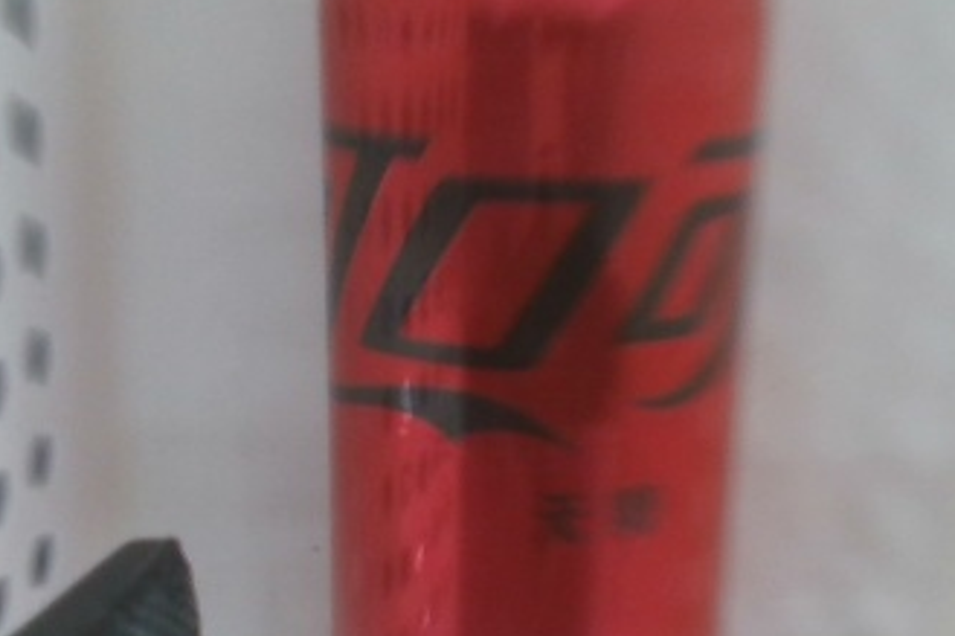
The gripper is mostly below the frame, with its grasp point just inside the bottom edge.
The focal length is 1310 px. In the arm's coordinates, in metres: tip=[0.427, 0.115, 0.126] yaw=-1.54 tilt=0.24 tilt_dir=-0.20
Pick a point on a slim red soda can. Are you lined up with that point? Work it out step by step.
Slim red soda can: at (541, 320)
Where the gripper would land: (577, 486)
Gap right in the picture: about -0.003 m
Gap up in the picture: about 0.022 m
Picture right, in the arm's axes = (cos(yaw), sin(yaw)) = (cos(-1.54), sin(-1.54)) = (0.031, -1.000)
Picture up, in the arm's axes = (-sin(yaw), cos(yaw)) = (1.000, 0.031)
Move = gap right * picture right + gap up * picture up = -0.003 * (0.031, -1.000) + 0.022 * (1.000, 0.031) = (0.022, 0.004) m
New position = tip + move = (0.427, 0.115) + (0.022, 0.004) = (0.449, 0.119) m
Length of the move = sqrt(0.022^2 + 0.004^2) = 0.022 m
Lined up (within 0.02 m)? 0.022 >= 0.02, so no
